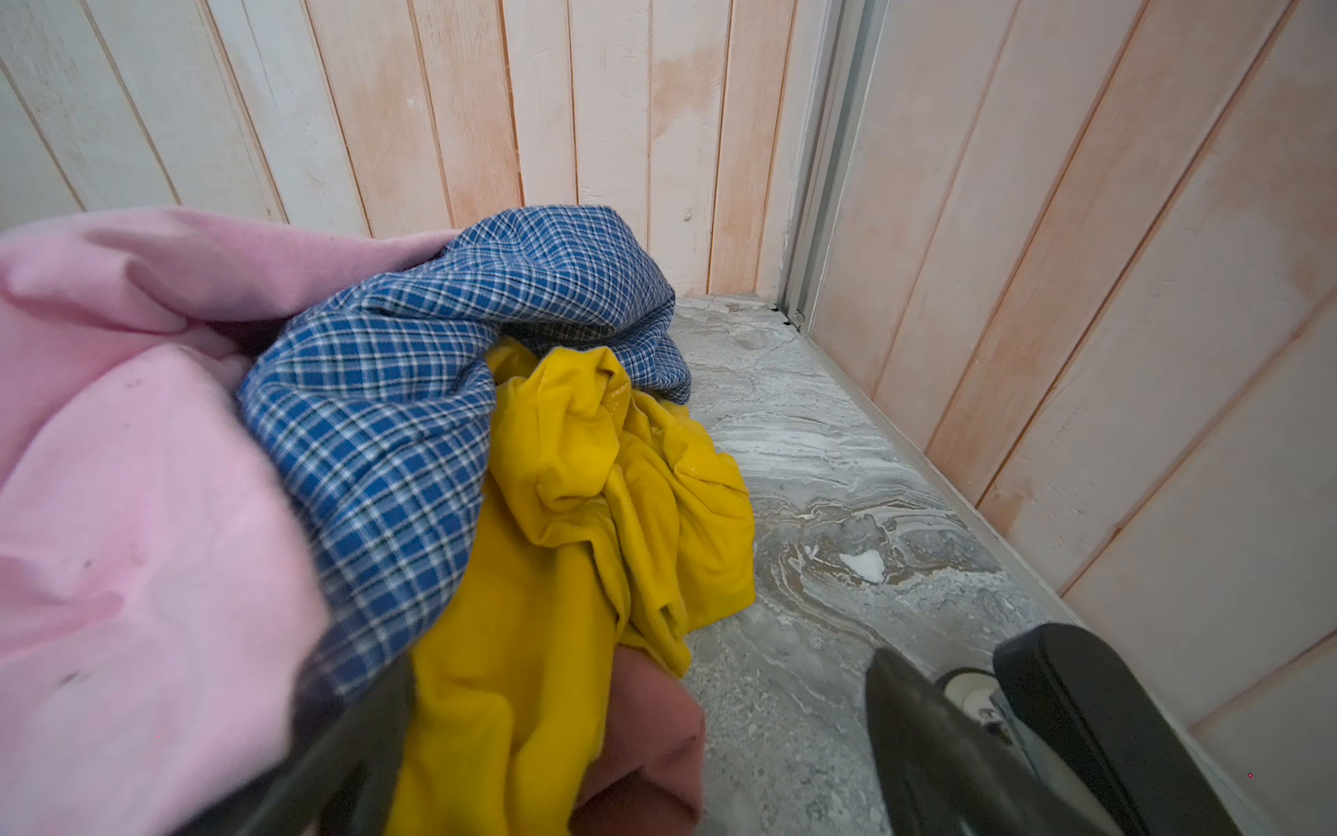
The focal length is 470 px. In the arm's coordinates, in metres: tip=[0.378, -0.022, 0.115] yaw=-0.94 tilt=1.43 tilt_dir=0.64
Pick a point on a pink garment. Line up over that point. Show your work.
Pink garment: pixel (164, 616)
Spot straight below the gripper: (640, 827)
Gap right in the picture: about -0.082 m
Gap up in the picture: about 0.000 m
Picture right, in the arm's axes = (cos(yaw), sin(yaw)) = (cos(-0.94), sin(-0.94)) = (0.590, -0.808)
Picture up, in the arm's axes = (-sin(yaw), cos(yaw)) = (0.808, 0.590)
Move = gap right * picture right + gap up * picture up = -0.082 * (0.590, -0.808) + 0.000 * (0.808, 0.590) = (-0.048, 0.066) m
Target = tip + move = (0.378, -0.022) + (-0.048, 0.066) = (0.330, 0.044) m
Distance to move = sqrt((-0.048)^2 + 0.066^2) = 0.082 m
Already lined up (within 0.02 m)? 0.082 >= 0.02, so no
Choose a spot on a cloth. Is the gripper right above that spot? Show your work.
Cloth: pixel (369, 398)
Spot straight below the gripper: (640, 827)
Gap right in the picture: about -0.068 m
Gap up in the picture: about 0.053 m
Picture right, in the arm's axes = (cos(yaw), sin(yaw)) = (cos(-0.94), sin(-0.94)) = (0.590, -0.808)
Picture up, in the arm's axes = (-sin(yaw), cos(yaw)) = (0.808, 0.590)
Move = gap right * picture right + gap up * picture up = -0.068 * (0.590, -0.808) + 0.053 * (0.808, 0.590) = (0.003, 0.086) m
Target = tip + move = (0.378, -0.022) + (0.003, 0.086) = (0.381, 0.064) m
Distance to move = sqrt(0.003^2 + 0.086^2) = 0.086 m
Lined up (within 0.02 m)? 0.086 >= 0.02, so no
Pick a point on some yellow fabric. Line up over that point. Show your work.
Yellow fabric: pixel (610, 555)
Spot straight below the gripper: (640, 827)
Gap right in the picture: about -0.010 m
Gap up in the picture: about 0.056 m
Picture right, in the arm's axes = (cos(yaw), sin(yaw)) = (cos(-0.94), sin(-0.94)) = (0.590, -0.808)
Picture up, in the arm's axes = (-sin(yaw), cos(yaw)) = (0.808, 0.590)
Move = gap right * picture right + gap up * picture up = -0.010 * (0.590, -0.808) + 0.056 * (0.808, 0.590) = (0.039, 0.041) m
Target = tip + move = (0.378, -0.022) + (0.039, 0.041) = (0.417, 0.019) m
Distance to move = sqrt(0.039^2 + 0.041^2) = 0.057 m
Already lined up (within 0.02 m)? 0.057 >= 0.02, so no
